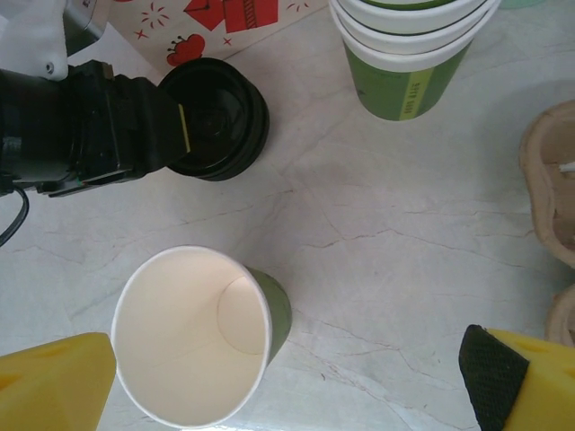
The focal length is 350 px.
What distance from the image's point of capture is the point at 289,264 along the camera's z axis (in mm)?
279

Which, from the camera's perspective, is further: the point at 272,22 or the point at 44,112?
the point at 272,22

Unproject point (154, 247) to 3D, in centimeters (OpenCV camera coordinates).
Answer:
(-11.4, 2.7, 31.2)

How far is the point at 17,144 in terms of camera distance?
0.505 feet

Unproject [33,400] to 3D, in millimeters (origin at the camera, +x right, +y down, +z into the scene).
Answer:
(-47, 34, 65)

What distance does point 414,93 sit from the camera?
21.6cm

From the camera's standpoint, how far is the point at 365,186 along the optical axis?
27.5 centimetres

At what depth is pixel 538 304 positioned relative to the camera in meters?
0.233

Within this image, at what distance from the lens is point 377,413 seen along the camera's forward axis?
0.808 feet

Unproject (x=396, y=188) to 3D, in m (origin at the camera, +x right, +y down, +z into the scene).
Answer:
(0.086, -0.022, 0.269)

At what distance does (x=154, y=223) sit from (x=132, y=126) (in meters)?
0.140

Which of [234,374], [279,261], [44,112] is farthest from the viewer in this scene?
[279,261]

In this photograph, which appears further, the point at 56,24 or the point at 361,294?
the point at 361,294

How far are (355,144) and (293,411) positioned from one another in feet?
0.689

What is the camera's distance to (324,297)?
0.268 metres

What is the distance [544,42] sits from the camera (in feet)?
0.850

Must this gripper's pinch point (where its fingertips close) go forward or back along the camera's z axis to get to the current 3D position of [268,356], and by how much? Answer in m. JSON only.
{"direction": "forward", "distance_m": 0.073}

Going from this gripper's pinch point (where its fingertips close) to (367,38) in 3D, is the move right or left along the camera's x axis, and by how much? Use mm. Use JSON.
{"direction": "right", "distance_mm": 39}

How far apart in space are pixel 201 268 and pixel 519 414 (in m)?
0.178

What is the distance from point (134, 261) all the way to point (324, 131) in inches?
7.95

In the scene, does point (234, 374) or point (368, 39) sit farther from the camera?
point (234, 374)

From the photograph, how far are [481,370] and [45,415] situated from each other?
96mm

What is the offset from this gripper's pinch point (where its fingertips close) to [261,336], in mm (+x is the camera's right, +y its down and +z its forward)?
(-18, 58, 183)

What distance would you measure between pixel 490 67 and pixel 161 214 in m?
0.293

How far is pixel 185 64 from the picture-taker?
0.270 metres

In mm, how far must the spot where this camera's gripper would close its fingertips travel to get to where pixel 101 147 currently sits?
145

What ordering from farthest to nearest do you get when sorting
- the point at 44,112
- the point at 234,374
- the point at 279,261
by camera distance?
the point at 279,261 > the point at 234,374 > the point at 44,112
